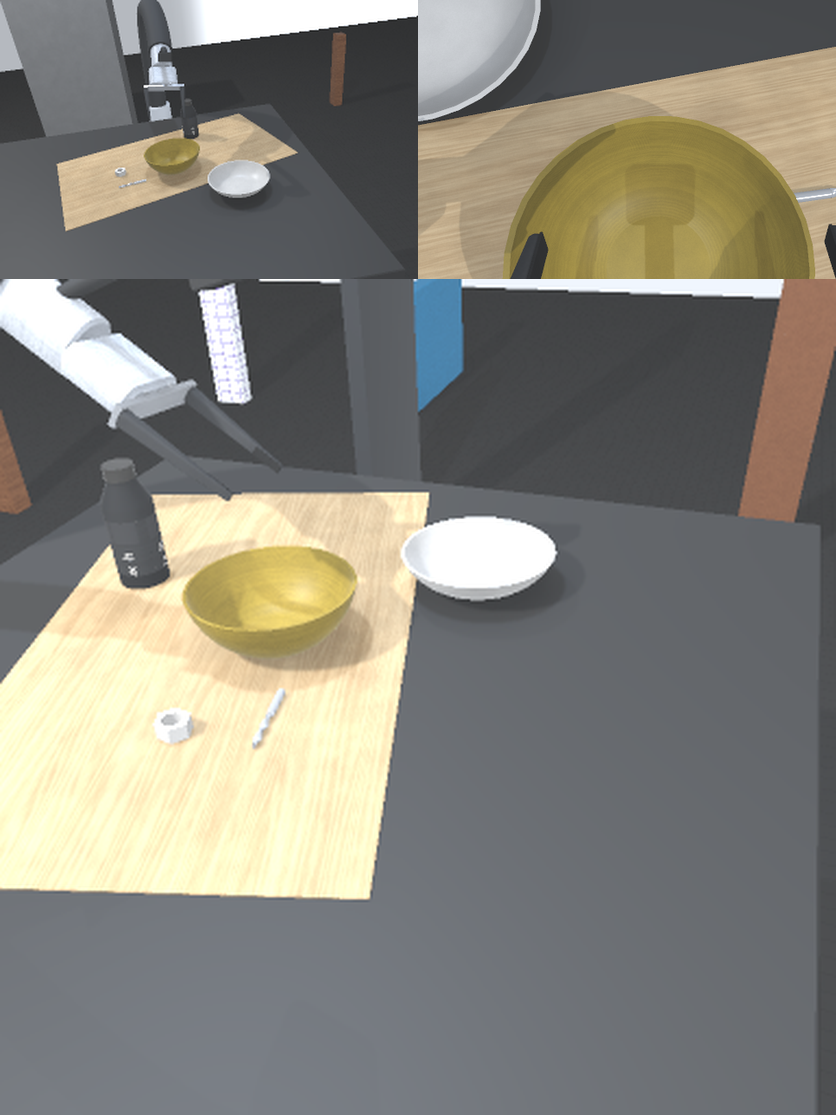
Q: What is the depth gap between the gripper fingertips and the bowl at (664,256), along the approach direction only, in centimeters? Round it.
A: Around 9 centimeters.
